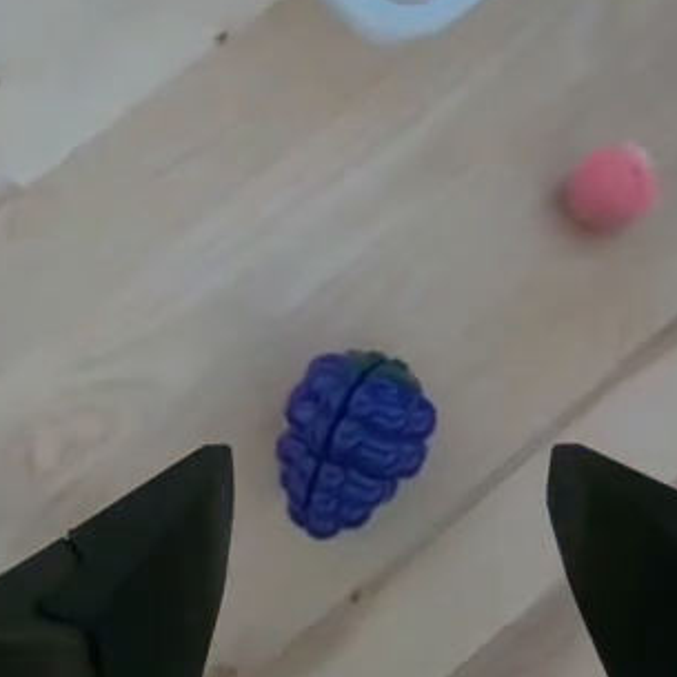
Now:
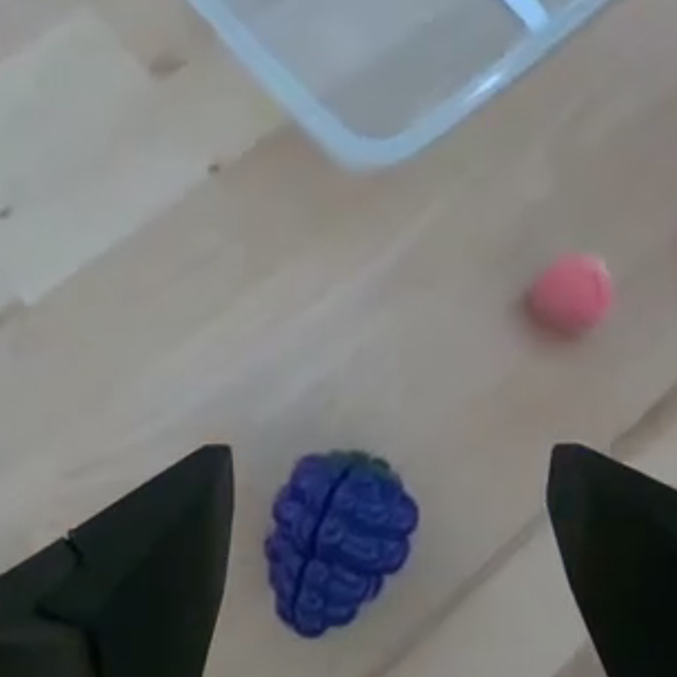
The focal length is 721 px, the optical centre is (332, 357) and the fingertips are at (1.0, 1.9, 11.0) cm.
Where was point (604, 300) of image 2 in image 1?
[645, 195]
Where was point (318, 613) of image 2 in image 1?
[331, 515]
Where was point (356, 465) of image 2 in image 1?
[374, 367]
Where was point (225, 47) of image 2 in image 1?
out of view
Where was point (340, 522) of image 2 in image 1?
[357, 426]
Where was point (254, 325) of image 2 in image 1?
[266, 213]
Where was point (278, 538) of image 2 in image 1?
[291, 439]
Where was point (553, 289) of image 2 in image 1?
[591, 182]
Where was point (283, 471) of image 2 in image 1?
[297, 370]
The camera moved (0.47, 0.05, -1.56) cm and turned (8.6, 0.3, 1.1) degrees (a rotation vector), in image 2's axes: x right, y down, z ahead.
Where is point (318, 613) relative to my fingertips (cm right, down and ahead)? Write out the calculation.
In image 1: (331, 515)
Lens distortion: small
Without the rotation = (331, 515) rotated by (-8.6, -0.3, -1.1) degrees = (331, 633)
Shift in y = 633 − 613 = 20 px
Pixels from centre = 633 − 357 = 276 px
Depth = (focal length × move down − pixels from centre × move ahead) / shift = (721 × 0.05 − 276 × (-1.56)) / 20 = (36.05 − (-430.56)) / 20 = 466.61 / 20 = 23.3 cm
Right of the camera = (x − centre x) × depth / focal length = (318 − 332) × 23.3 / 721 = -0.5 cm
Down from the camera = (y − centre y) × depth / focal length = (613 − 357) × 23.3 / 721 = 8.3 cm
From the fingertips = (right, down, depth) − fingertips = (-0.5, 8.3, 23.3) − (1.0, 1.9, 11.0) = (-1.5, 6.4, 12.3) cm
Between the fingers? no
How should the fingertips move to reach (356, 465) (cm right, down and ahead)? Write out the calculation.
In image 1: (374, 367)
Lens distortion: small
Without the rotation = (374, 367) rotated by (-8.6, -0.3, -1.1) degrees = (372, 475)
Shift in x = 372 − 356 = 16 px
Pixels from centre = 372 − 332 = 40 px
Depth = (focal length × move right − pixels from centre × move ahead) / shift = (721 × 0.47 − 40 × (-1.56)) / 16 = (338.87 − (-62.4)) / 16 = 401.27 / 16 = 25.1 cm
Right of the camera = (x − centre x) × depth / focal length = (356 − 332) × 25.1 / 721 = 0.8 cm
Down from the camera = (y − centre y) × depth / focal length = (465 − 357) × 25.1 / 721 = 3.8 cm
From the fingertips = (right, down, depth) − fingertips = (0.8, 3.8, 25.1) − (1.0, 1.9, 11.0) = (-0.2, 1.9, 14.1) cm
Between the fingers? no
